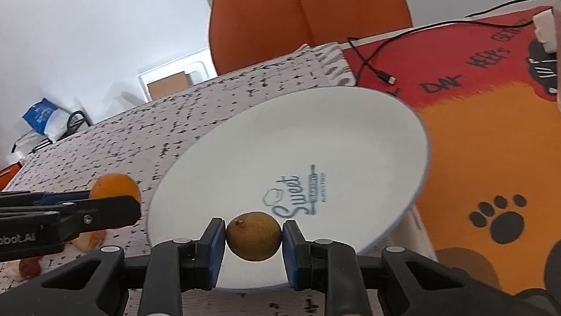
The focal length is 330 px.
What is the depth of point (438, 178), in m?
0.221
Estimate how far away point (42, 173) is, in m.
0.505
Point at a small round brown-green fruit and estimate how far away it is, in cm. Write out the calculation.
Pixel: (252, 234)
Edge pixels: (253, 212), (253, 261)
Size in the image = 261 - 212 = 49 px
Actual size ≈ 1.9 cm
Depth = focal length · actual size / size in the image = 330 · 1.9 / 49 = 12.8 cm
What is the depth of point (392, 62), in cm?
40.2
